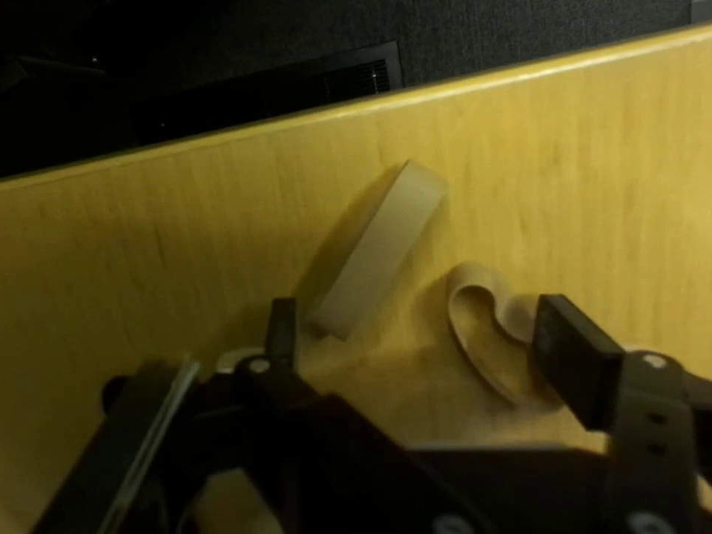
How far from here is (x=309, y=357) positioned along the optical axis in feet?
0.586

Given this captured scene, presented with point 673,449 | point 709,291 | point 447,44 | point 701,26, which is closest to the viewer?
point 673,449

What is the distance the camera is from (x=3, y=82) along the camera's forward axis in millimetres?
223

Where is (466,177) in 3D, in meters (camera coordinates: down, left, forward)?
(-0.026, -0.032, 0.161)

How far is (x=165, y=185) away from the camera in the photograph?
0.521ft

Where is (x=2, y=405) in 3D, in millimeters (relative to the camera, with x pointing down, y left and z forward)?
(48, 122, 182)

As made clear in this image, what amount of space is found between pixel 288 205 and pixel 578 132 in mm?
85

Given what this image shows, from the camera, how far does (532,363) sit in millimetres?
177

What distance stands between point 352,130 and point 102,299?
9.5 centimetres

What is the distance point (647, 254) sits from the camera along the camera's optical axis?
17.0 cm

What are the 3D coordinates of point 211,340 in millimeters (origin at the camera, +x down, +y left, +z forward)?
(24, 47, 176)

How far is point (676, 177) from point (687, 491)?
0.113 metres

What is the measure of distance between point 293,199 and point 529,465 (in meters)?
0.099

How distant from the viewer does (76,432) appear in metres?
0.186

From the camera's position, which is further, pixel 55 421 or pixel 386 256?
pixel 55 421

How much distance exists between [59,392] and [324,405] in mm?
126

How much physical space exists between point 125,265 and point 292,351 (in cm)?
6.9

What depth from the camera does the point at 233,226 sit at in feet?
0.537

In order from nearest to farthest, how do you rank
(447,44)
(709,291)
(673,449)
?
(673,449), (709,291), (447,44)

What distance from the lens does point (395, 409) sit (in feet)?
0.609

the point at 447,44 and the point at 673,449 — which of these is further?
the point at 447,44

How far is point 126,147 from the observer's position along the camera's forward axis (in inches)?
35.60

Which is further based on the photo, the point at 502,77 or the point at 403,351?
the point at 403,351
